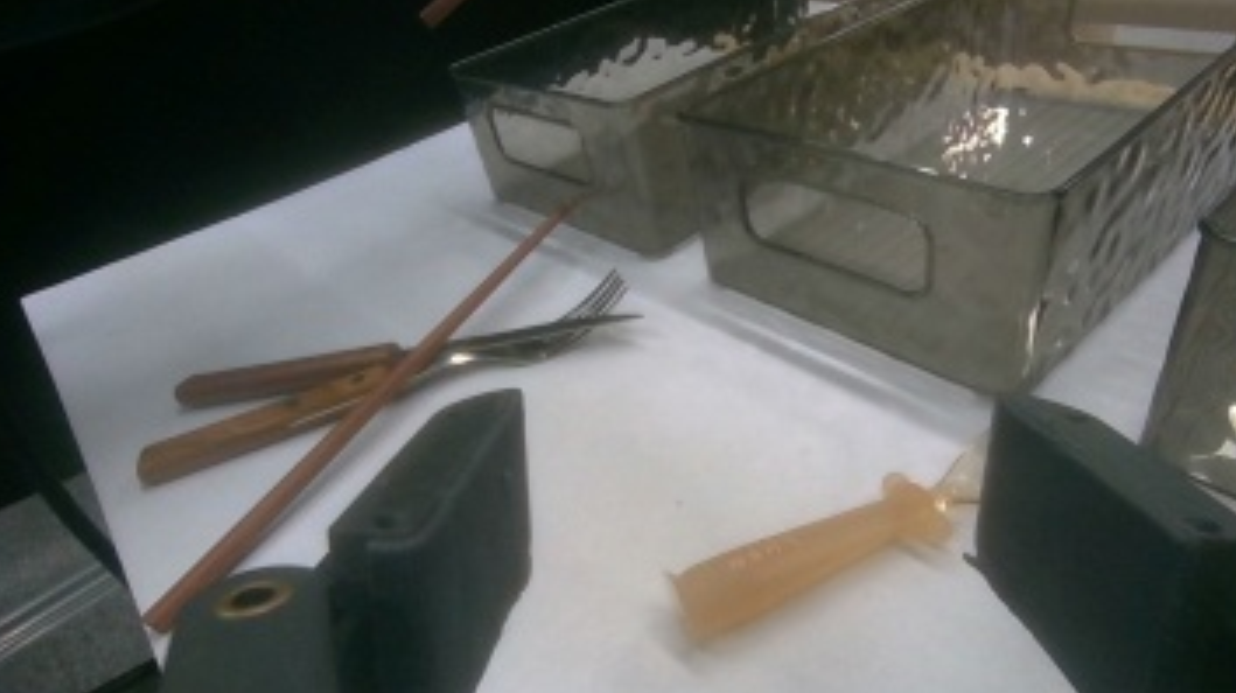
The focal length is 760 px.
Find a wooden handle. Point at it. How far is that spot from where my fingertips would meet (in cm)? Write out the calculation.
Where the fingertips would meet: pixel (745, 433), depth ≈ 11.2 cm
Wooden handle: pixel (274, 421), depth ≈ 29.6 cm
Ahead = object depth − fingertip depth = 29.6 − 11.2 = 18.4 cm
Right of the fingertips ≈ -16.9 cm
Down from the fingertips ≈ 0.6 cm
Straight-line distance = √(ahead² + right² + down²) = √(18.4² + (-16.9)² + 0.6²) = 25.0 cm
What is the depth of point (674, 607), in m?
0.214
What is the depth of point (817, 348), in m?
0.294
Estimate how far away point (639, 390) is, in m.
0.292
